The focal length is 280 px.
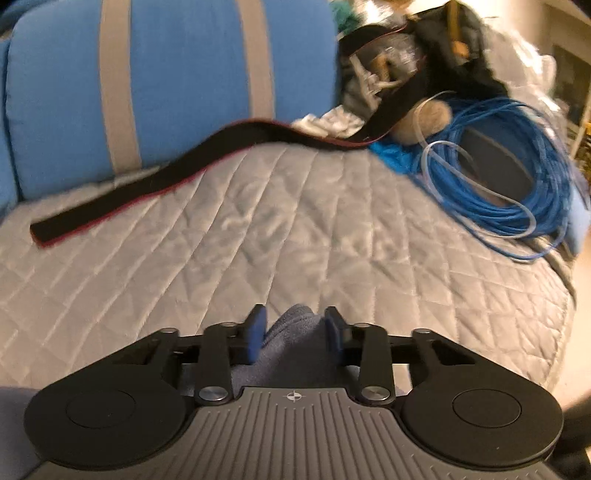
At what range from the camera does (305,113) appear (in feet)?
1.425

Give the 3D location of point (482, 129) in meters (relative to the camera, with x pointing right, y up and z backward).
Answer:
(0.352, 0.219, -0.389)

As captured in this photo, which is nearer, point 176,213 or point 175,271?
point 175,271

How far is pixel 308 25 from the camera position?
36.6cm

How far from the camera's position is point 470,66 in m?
0.395

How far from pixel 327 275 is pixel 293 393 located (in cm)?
18.1

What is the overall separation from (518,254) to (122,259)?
49.9cm

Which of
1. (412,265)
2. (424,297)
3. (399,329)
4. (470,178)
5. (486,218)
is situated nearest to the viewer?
(399,329)

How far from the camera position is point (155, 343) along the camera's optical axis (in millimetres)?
80

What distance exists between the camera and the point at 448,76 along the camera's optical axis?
38.6 cm

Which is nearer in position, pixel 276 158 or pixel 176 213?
pixel 176 213

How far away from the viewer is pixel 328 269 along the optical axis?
0.246 metres

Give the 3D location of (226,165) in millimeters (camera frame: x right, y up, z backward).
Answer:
(-86, 103, -336)

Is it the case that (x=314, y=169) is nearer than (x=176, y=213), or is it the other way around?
(x=176, y=213)

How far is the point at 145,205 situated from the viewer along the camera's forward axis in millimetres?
295

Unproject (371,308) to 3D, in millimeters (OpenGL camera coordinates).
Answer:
(62, -50, -211)

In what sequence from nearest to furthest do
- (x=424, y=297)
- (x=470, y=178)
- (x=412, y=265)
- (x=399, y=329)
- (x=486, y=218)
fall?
(x=399, y=329)
(x=424, y=297)
(x=412, y=265)
(x=486, y=218)
(x=470, y=178)

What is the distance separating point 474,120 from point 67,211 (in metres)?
0.650

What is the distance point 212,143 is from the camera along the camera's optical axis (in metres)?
0.344

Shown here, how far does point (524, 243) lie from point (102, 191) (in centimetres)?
62.5

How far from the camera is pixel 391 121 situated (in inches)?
16.95

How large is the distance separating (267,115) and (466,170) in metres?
0.367

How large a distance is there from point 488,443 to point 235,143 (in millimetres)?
389
